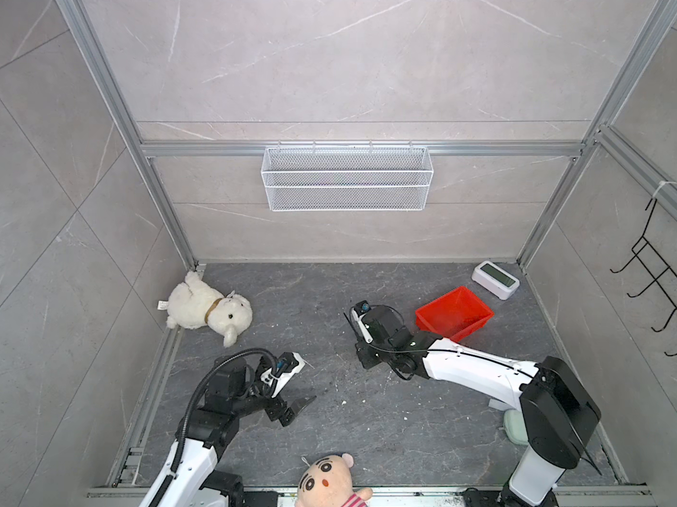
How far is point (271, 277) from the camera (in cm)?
119.3
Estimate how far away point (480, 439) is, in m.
0.85
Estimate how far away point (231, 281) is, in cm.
117.9
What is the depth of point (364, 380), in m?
0.95
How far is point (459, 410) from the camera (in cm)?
89.9
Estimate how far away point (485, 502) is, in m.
0.76
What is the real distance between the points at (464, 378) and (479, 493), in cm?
37.5
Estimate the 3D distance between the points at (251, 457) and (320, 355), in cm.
31.7
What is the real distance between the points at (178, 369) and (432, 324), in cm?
72.8
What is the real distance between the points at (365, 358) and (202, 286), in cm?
54.4
